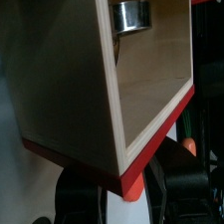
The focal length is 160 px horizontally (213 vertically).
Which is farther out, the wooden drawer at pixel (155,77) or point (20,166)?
The wooden drawer at pixel (155,77).
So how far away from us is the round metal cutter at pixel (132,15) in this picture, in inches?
4.4 in.
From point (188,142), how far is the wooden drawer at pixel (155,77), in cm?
29.8 cm.
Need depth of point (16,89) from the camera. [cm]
9.9 cm.
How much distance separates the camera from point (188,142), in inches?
14.9 in.
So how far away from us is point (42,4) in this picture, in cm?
6.8 cm.
